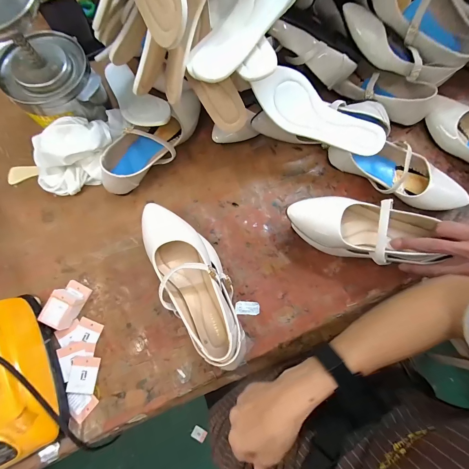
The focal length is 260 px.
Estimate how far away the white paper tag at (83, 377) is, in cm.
39.0
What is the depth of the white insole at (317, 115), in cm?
40.7
